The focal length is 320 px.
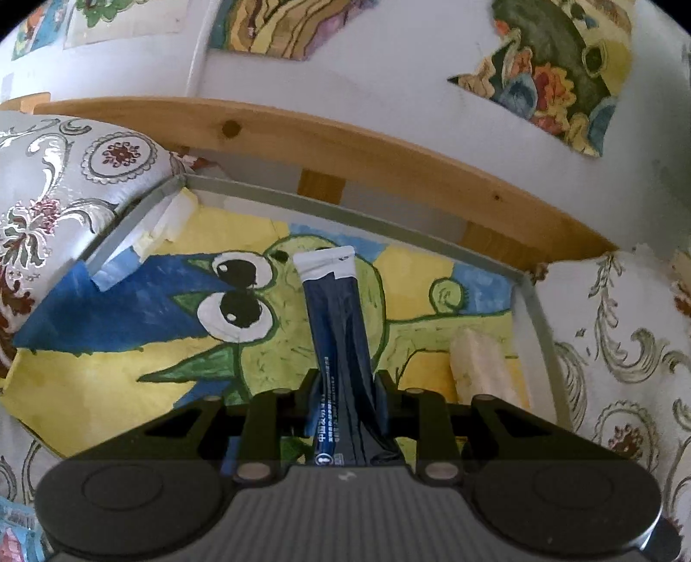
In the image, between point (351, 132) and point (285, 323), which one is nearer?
point (285, 323)

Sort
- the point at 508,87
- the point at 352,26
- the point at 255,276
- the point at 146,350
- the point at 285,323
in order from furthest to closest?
1. the point at 508,87
2. the point at 352,26
3. the point at 255,276
4. the point at 285,323
5. the point at 146,350

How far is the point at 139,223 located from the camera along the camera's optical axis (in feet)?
0.71

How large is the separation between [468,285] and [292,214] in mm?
174

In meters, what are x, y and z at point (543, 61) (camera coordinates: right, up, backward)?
(0.243, 0.296, -0.256)

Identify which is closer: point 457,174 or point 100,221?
point 100,221

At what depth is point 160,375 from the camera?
6.68 inches

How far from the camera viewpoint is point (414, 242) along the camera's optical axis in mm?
287

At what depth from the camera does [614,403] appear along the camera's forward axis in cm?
18.7

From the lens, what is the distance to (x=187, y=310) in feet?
0.67

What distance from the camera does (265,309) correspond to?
0.731 feet

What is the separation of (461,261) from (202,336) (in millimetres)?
235

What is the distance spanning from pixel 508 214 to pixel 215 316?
30.3cm

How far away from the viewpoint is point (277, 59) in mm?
289

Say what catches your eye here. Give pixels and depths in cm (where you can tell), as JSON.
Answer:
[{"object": "long dark blue snack sachet", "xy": [337, 329]}, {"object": "wooden rail", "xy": [346, 147], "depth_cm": 28.9}, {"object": "pale bar", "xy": [480, 368], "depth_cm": 19.7}, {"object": "clear tray", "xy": [346, 212]}]

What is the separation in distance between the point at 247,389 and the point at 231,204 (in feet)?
0.58

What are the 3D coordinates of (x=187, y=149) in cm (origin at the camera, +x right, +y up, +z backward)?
(-17.4, 16.3, -28.8)

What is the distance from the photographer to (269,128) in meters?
0.28
